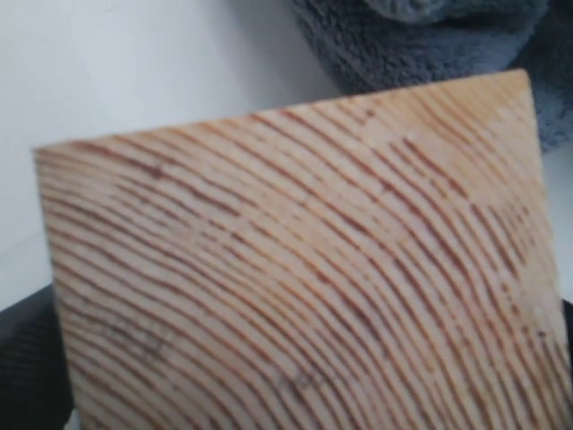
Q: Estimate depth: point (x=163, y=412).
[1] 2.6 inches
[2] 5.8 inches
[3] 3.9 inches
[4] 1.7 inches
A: 1
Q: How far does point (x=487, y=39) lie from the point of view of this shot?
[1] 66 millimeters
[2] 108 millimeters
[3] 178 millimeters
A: 2
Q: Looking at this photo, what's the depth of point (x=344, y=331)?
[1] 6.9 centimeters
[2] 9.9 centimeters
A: 1
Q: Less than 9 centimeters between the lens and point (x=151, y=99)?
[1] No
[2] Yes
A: 1
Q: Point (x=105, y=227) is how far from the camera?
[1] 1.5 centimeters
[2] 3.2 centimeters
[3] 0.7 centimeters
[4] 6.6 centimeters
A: 4
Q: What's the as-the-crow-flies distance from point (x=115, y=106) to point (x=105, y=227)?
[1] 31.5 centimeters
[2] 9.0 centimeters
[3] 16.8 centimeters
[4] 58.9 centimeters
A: 2
